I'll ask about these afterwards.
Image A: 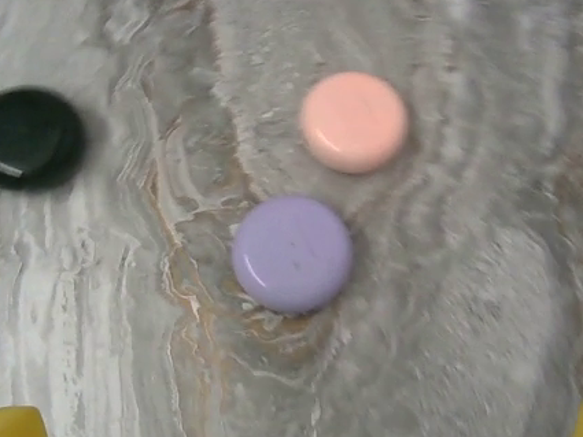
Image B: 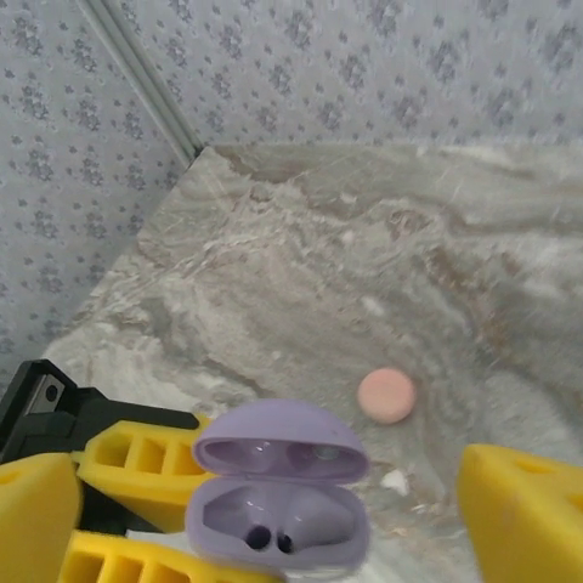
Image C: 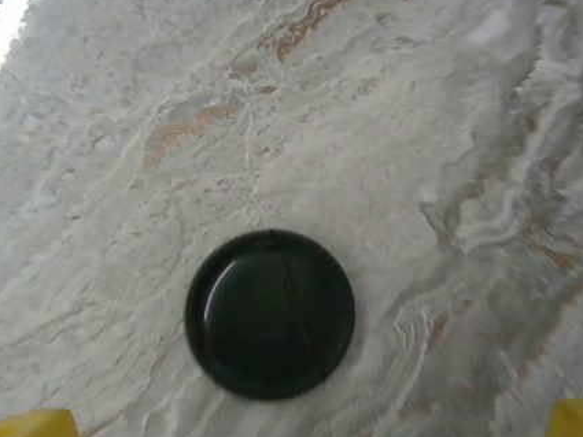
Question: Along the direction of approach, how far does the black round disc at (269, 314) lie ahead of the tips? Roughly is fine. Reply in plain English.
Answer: Something like 2 in.

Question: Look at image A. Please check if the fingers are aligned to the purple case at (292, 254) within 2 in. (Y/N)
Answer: Y

